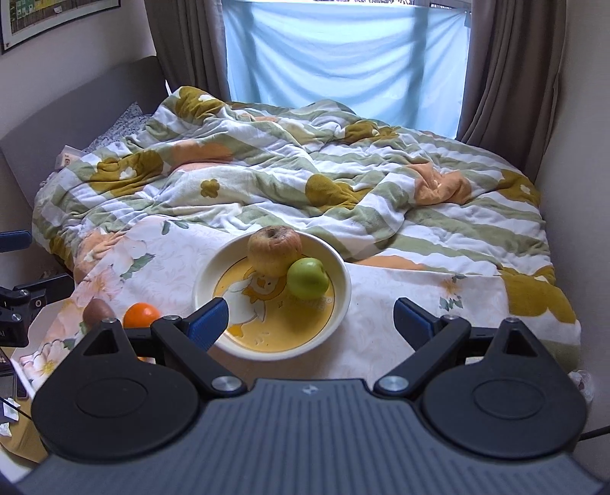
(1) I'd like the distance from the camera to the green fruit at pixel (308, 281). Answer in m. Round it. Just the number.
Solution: 0.33
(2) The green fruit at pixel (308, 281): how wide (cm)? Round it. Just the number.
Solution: 5
